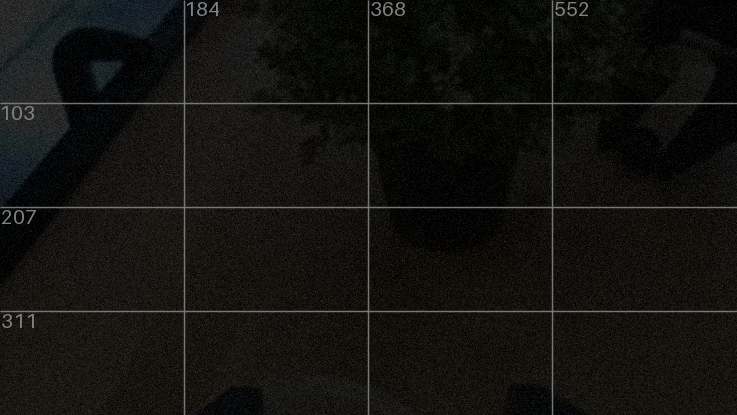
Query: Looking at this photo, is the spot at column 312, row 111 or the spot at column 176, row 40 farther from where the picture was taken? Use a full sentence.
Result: Out of the spot at column 312, row 111 and the spot at column 176, row 40, the one further from the camera is the spot at column 176, row 40.
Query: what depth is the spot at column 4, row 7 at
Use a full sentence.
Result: The camera is separated from the spot at column 4, row 7 by 2755 mm.
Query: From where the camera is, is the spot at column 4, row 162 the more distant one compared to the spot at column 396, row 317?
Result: Yes.
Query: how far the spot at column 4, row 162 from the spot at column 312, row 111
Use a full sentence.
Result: The vector from the spot at column 4, row 162 to the spot at column 312, row 111 has a length of 1869 mm.
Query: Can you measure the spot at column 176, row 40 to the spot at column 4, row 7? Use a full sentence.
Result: Going straight from the spot at column 176, row 40 to the spot at column 4, row 7 covers 2319 mm.
